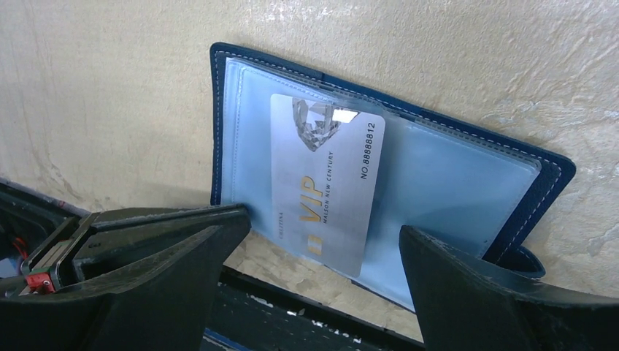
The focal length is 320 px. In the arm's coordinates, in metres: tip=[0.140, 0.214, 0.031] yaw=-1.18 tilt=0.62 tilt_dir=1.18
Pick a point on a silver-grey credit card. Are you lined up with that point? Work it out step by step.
Silver-grey credit card: at (328, 183)
Where the gripper would land if lowered straight down: (322, 224)
Offset right in the picture ≈ 0.005 m
Offset up in the picture ≈ 0.024 m
Picture right, in the arm's axes = (cos(yaw), sin(yaw)) = (cos(-1.18), sin(-1.18)) = (0.381, -0.925)
Picture up, in the arm's axes = (-sin(yaw), cos(yaw)) = (0.925, 0.381)
Move = offset right * picture right + offset up * picture up = 0.005 * (0.381, -0.925) + 0.024 * (0.925, 0.381) = (0.024, 0.005) m
New position = tip + move = (0.140, 0.214) + (0.024, 0.005) = (0.164, 0.219) m
Distance to move = sqrt(0.024^2 + 0.005^2) = 0.025 m
Lined up (within 0.02 m)? 0.025 >= 0.02, so no
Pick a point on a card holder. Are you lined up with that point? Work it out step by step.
Card holder: at (558, 172)
Where the gripper would land if lowered straight down: (322, 224)
Offset right in the picture ≈ 0.090 m
Offset up in the picture ≈ 0.041 m
Picture right, in the arm's axes = (cos(yaw), sin(yaw)) = (cos(-1.18), sin(-1.18)) = (0.381, -0.925)
Picture up, in the arm's axes = (-sin(yaw), cos(yaw)) = (0.925, 0.381)
Move = offset right * picture right + offset up * picture up = 0.090 * (0.381, -0.925) + 0.041 * (0.925, 0.381) = (0.072, -0.068) m
New position = tip + move = (0.140, 0.214) + (0.072, -0.068) = (0.212, 0.146) m
Distance to move = sqrt(0.072^2 + (-0.068)^2) = 0.099 m
Lined up (within 0.02 m)? 0.099 >= 0.02, so no
